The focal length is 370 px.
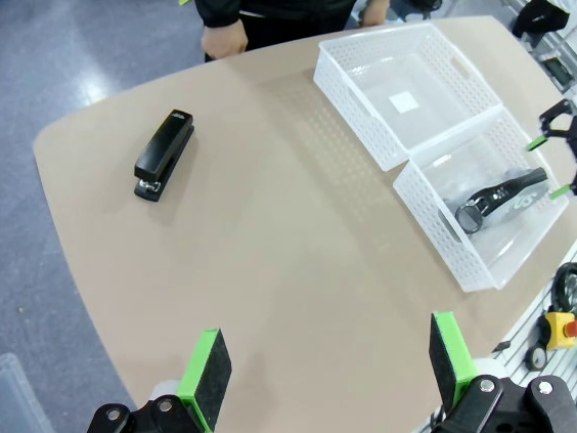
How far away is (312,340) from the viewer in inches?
16.40

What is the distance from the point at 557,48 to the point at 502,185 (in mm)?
3608

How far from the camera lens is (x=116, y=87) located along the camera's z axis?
1.56 m

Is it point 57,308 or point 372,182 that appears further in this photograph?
point 57,308

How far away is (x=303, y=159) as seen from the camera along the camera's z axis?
1.677 feet

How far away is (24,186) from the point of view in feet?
4.20

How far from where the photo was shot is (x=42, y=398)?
0.99 m

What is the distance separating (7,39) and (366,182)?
2.27m

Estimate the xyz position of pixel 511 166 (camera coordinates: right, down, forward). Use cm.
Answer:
(41.7, -9.6, 60.6)

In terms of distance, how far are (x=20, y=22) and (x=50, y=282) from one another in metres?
1.68

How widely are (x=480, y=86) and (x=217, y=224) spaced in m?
0.53

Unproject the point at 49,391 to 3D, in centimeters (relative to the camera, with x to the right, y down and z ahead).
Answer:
(-84.7, 61.1, 101.3)

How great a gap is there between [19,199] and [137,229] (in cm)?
125.8

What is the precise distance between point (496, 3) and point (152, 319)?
12.565ft

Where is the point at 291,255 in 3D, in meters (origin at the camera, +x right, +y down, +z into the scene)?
(0.003, 0.048, 0.452)

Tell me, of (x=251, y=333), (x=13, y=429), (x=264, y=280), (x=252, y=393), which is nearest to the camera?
(x=252, y=393)

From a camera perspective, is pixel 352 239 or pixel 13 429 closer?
pixel 352 239

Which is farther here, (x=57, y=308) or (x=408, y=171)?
(x=57, y=308)

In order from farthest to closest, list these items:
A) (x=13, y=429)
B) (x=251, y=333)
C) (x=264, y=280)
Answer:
(x=13, y=429) → (x=264, y=280) → (x=251, y=333)

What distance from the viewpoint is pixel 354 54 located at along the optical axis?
57.3cm

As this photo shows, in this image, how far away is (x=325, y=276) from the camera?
0.45 meters

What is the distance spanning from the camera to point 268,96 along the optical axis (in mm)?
541

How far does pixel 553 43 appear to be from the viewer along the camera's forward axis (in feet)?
8.82
